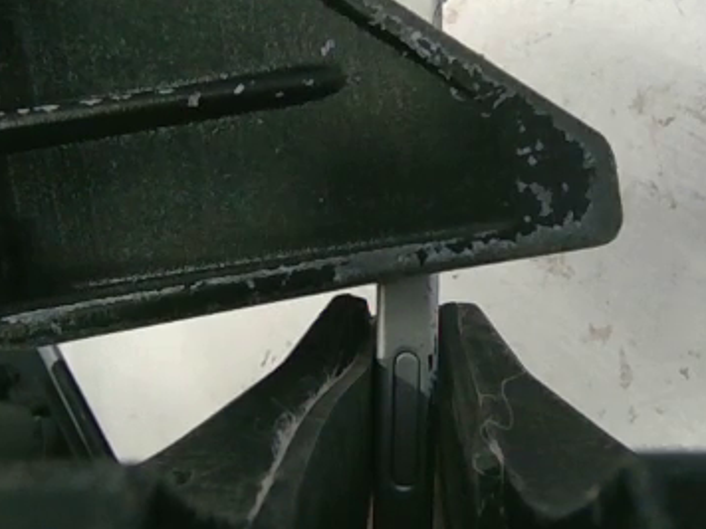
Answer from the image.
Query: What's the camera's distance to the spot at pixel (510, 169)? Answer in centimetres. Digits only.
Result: 10.4
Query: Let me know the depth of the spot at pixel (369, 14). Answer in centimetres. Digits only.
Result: 10.3
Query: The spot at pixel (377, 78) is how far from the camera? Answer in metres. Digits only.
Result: 0.105
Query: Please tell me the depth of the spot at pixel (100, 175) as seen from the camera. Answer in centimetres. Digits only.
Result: 11.0
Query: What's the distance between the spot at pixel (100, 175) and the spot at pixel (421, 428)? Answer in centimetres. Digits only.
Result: 5.1
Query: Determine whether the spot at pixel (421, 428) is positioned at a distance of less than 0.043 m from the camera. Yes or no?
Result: No
